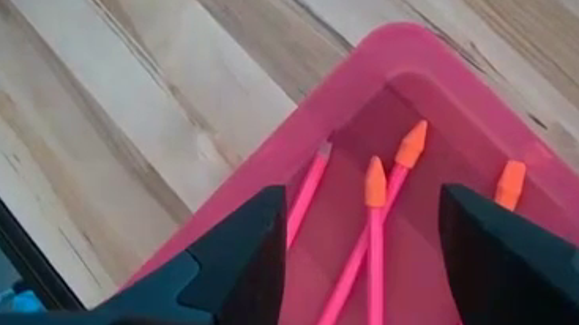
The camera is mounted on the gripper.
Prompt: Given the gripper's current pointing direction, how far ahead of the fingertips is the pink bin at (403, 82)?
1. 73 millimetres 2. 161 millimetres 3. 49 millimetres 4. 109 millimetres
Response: 2.

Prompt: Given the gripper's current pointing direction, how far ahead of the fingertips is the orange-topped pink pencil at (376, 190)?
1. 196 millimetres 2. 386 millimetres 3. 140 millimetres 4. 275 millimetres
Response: 3.

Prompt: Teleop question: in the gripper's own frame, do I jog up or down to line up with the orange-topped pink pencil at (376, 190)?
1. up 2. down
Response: 2.

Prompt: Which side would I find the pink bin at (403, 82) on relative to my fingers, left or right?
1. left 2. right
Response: 2.

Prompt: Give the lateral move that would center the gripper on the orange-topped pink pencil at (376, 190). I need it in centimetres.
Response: Right 1.8 centimetres

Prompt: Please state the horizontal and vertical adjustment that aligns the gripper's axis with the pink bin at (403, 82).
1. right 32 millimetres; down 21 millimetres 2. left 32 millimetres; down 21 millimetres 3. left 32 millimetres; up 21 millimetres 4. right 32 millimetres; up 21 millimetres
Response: 1.

